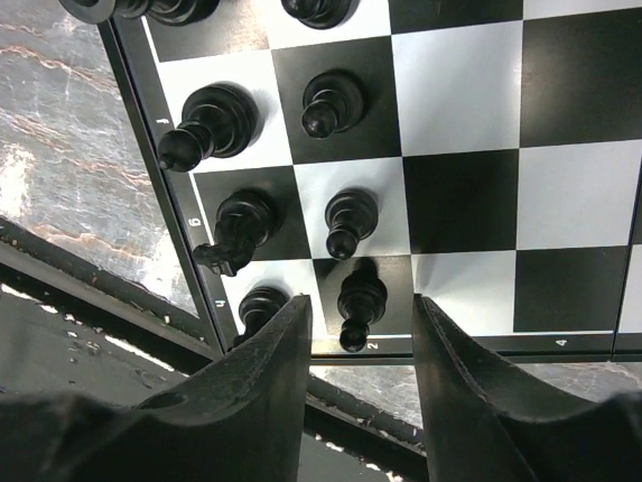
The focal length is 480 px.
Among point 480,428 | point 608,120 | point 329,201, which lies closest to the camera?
point 480,428

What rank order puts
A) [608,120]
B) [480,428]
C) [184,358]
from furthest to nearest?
[184,358]
[608,120]
[480,428]

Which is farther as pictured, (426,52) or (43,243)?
(43,243)

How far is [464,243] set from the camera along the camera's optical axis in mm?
142

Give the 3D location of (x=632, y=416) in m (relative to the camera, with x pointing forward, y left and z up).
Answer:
(0.031, -0.022, -0.012)

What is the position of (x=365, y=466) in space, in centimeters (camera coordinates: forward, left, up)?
(22.4, -2.2, -10.7)

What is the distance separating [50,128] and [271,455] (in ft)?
0.466

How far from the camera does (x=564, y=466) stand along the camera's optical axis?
0.139ft

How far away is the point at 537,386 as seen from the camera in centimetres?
7.6

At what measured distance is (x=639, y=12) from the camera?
0.105 metres

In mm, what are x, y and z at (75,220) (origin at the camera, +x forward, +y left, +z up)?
(190, 91, 8)

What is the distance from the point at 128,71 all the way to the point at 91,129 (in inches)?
1.57

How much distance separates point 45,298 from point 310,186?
13.9 centimetres

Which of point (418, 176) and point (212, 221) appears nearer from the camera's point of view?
point (418, 176)

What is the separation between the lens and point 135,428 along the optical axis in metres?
0.043

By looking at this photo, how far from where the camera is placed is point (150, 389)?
227 mm

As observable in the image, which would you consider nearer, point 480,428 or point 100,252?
point 480,428

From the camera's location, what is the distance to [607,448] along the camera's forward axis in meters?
0.035

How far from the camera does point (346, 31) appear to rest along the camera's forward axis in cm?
12.2

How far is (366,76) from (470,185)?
41 mm

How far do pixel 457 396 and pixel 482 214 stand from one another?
74 mm

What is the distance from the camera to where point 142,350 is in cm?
21.7
